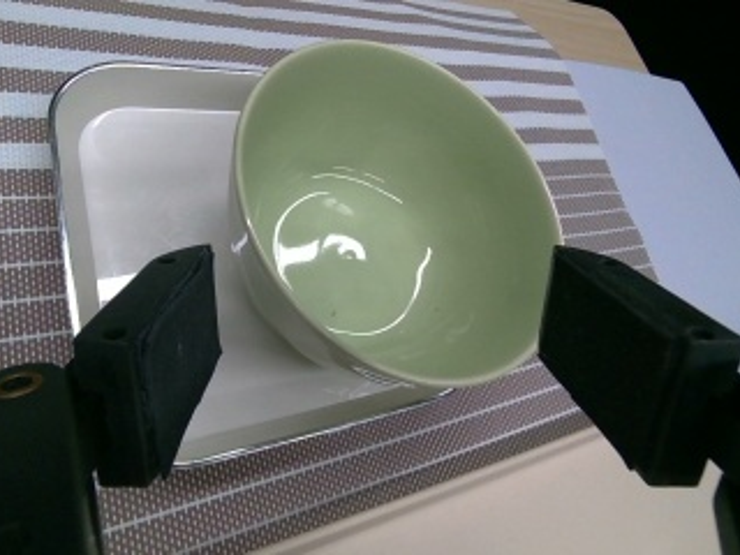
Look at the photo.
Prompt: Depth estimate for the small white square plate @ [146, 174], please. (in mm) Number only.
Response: 191

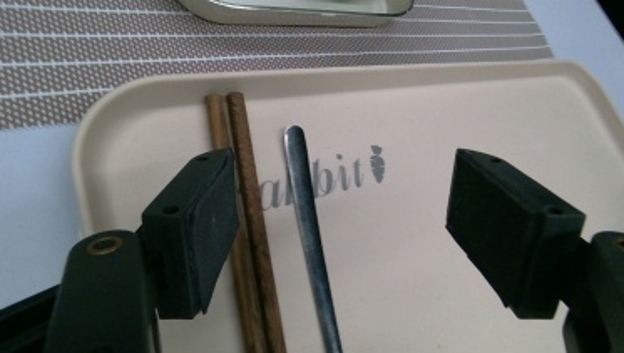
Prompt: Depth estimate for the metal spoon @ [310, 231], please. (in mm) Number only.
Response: 150

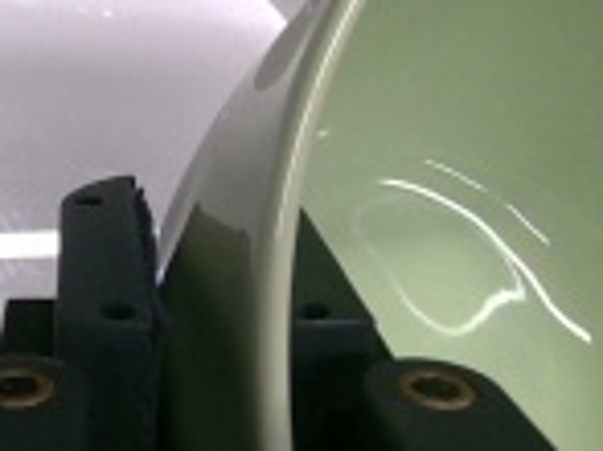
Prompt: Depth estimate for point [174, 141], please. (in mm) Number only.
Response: 195

